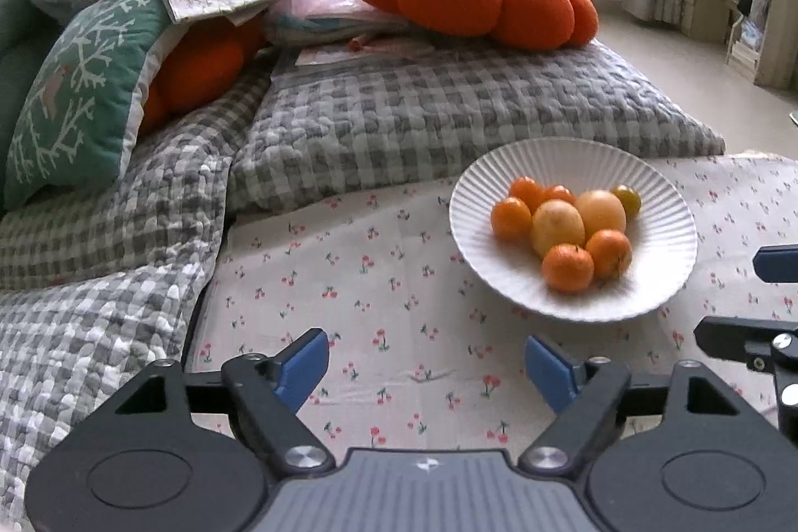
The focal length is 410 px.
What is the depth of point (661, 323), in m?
0.285
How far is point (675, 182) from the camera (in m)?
0.395
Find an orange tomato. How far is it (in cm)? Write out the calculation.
Position in the image: (511, 216)
Edge pixels: (511, 197), (511, 241)
Span in the image = 241 - 197 = 44 px
Real span ≈ 3.4 cm
Depth = focal length · real span / span in the image = 410 · 3.4 / 44 = 31.7 cm
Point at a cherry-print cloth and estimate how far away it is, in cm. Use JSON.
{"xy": [425, 354], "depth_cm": 29.5}
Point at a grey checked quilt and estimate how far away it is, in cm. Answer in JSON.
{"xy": [334, 129], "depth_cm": 40.2}
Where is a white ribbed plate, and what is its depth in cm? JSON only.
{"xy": [663, 238], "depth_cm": 30.7}
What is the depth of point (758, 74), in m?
1.330
